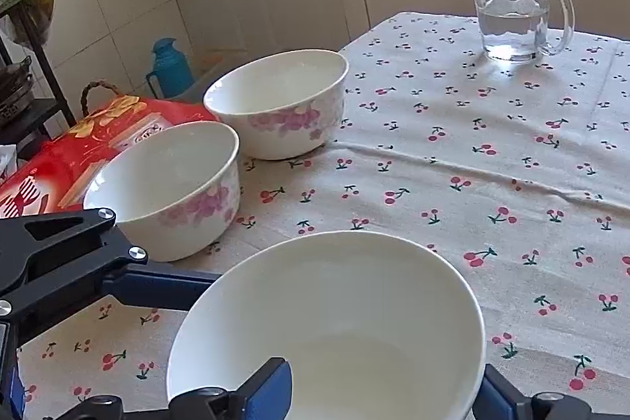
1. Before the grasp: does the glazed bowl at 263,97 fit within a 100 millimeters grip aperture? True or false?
True
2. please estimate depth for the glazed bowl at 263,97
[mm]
Roughly 380 millimeters
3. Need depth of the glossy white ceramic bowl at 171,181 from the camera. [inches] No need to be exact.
Roughly 13 inches
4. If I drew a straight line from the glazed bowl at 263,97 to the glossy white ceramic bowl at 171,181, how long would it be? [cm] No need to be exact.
Roughly 11 centimeters
